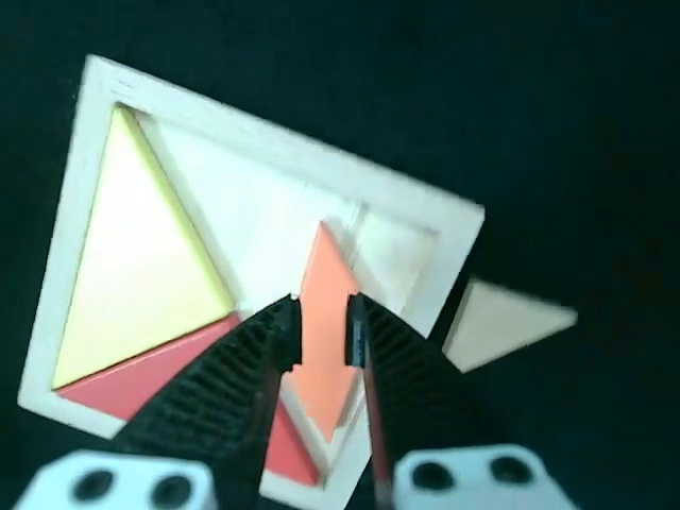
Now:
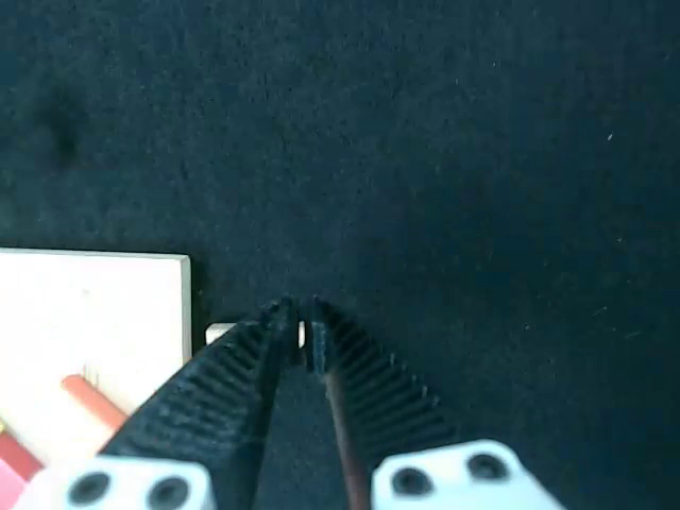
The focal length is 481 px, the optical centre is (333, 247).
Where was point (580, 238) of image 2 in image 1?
out of view
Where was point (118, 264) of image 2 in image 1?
[419, 194]
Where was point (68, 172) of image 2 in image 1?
[394, 82]
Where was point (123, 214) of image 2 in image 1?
[431, 143]
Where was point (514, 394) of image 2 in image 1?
out of view
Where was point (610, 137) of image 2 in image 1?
out of view
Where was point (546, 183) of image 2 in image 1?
out of view
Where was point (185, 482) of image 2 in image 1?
on the gripper
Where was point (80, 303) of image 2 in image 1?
[352, 216]
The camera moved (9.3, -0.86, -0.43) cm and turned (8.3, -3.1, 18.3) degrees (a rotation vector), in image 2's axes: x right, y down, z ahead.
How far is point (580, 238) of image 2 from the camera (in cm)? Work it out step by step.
In image 1: out of view, so can't triangulate
Depth ≈ 14.7 cm
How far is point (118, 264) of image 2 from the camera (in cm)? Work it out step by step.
In image 1: (419, 194)
Lens distortion: small
Without the rotation = (419, 194) rotated by (-8.3, 3.1, -18.3) degrees = (435, 234)
Disparity in x = 435 - 118 = 317 px
Pixels from centre = 435 - 333 = 102 px
Depth = (focal length · move right - pixels from centre · move ahead) / disparity = (481 · 9.3 - 102 · (-0.43)) / 317 = (4473.3 - (-43.86)) / 317 = 4517.16 / 317 = 14.2 cm
